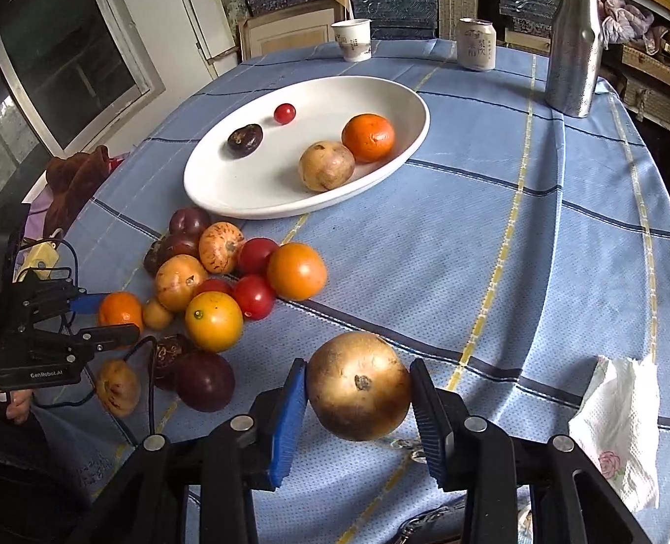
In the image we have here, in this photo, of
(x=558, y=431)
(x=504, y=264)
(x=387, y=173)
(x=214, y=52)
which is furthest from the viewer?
(x=214, y=52)

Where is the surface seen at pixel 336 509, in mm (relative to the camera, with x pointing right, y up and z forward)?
(-2, -127, 126)

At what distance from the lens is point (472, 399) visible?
0.14 meters

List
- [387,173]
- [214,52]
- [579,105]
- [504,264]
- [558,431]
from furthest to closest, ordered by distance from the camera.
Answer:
[214,52]
[579,105]
[387,173]
[504,264]
[558,431]

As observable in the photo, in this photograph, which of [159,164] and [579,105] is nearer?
[579,105]

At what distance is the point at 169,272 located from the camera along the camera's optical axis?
0.20 m

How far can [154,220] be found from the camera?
322 mm

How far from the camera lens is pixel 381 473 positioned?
13.3cm

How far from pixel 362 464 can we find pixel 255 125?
0.35 metres

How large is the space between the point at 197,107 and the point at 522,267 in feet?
2.10

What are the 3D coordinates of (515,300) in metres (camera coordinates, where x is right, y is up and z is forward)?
(0.114, -0.017, 0.168)

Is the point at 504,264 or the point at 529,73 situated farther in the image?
the point at 529,73

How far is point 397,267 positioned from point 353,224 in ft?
0.18

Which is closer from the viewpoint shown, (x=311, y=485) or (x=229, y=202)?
(x=311, y=485)

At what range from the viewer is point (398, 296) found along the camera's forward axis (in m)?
0.19

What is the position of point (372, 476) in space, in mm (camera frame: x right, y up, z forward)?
(18, -108, 133)

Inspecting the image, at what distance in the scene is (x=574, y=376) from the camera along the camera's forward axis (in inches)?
5.18

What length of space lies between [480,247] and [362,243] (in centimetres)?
8.6

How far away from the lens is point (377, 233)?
226 millimetres

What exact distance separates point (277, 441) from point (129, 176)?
1.801ft

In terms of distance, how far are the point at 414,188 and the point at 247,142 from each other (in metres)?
0.19

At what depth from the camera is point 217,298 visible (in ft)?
0.55

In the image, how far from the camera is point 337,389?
0.10m
